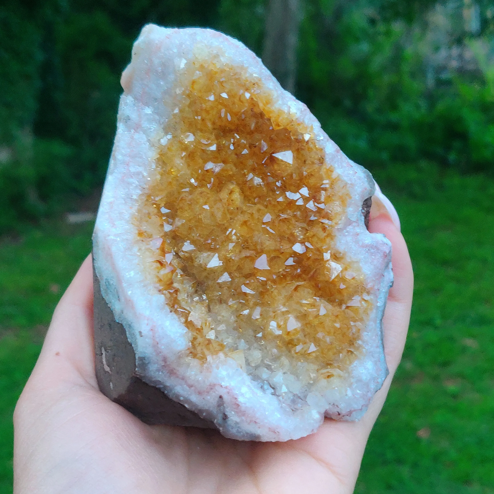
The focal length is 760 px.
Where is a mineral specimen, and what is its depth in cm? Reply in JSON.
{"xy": [232, 250], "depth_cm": 18.2}
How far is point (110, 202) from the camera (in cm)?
17.5
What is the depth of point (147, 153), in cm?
18.0
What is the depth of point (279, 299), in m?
0.184
